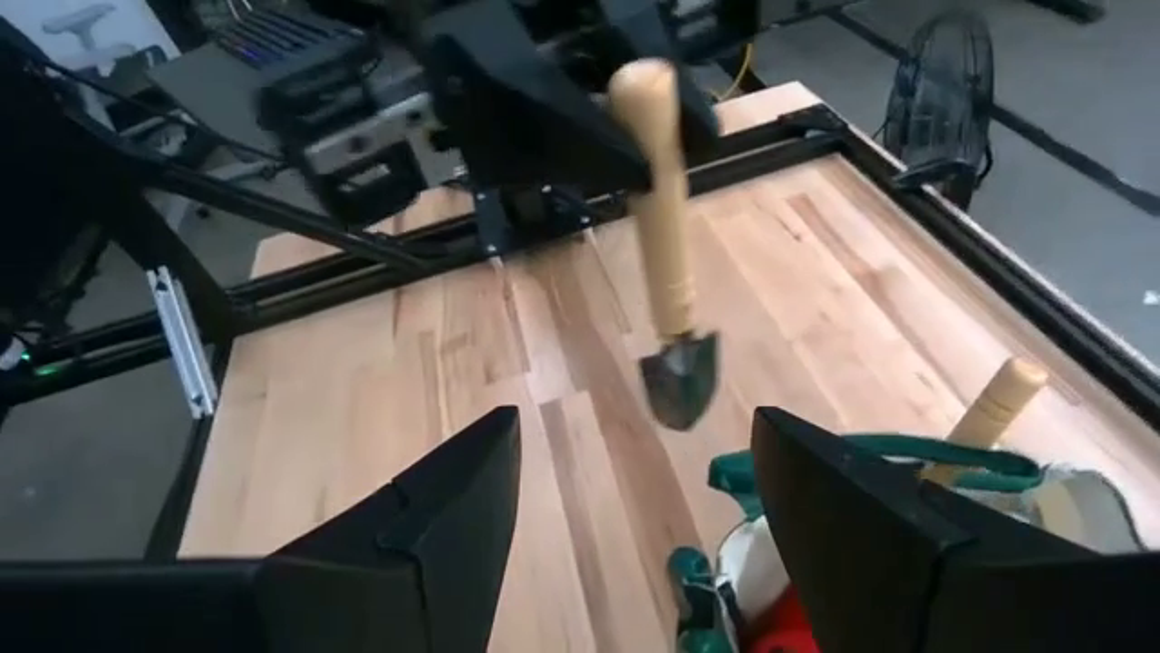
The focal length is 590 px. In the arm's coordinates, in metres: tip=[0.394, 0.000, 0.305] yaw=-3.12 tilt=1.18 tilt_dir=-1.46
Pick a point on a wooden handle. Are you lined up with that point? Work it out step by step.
Wooden handle: at (642, 87)
Spot straight below the gripper: below the image
Error right in the image: about 0.010 m
Error up in the image: about 0.080 m
Image right, in the arm's axes = (cos(yaw), sin(yaw)) = (cos(-3.12), sin(-3.12)) = (-1.000, -0.022)
Image up, in the arm's axes = (-sin(yaw), cos(yaw)) = (0.022, -1.000)
Move = error right * image right + error up * image up = 0.010 * (-1.000, -0.022) + 0.080 * (0.022, -1.000) = (-0.008, -0.080) m
Target = tip + move = (0.394, 0.000) + (-0.008, -0.080) = (0.386, -0.080) m
Distance to move = sqrt((-0.008)^2 + (-0.080)^2) = 0.080 m
Lined up (within 0.02 m)? 0.080 >= 0.02, so no
